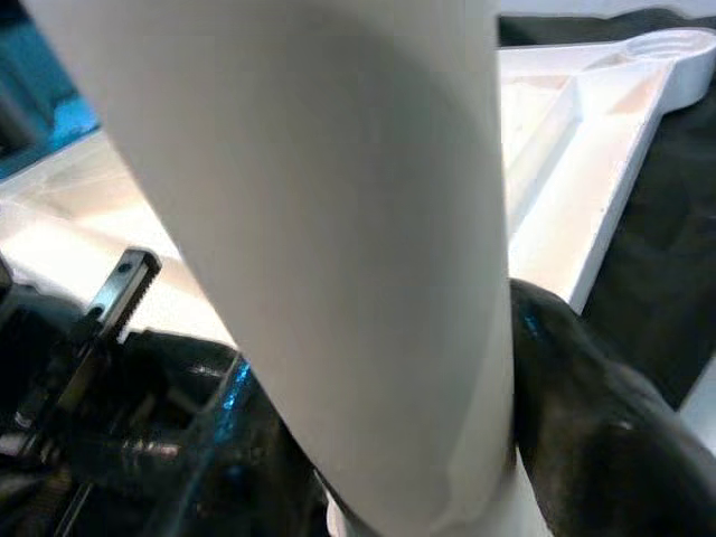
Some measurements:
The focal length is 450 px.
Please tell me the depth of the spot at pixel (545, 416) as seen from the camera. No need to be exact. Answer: ~6 cm
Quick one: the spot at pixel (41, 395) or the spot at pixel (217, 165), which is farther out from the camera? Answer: the spot at pixel (41, 395)
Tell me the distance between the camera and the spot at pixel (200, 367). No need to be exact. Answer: ~14 cm
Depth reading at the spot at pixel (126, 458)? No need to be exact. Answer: ~12 cm
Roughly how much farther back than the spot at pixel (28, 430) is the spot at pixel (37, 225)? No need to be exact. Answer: ~25 cm
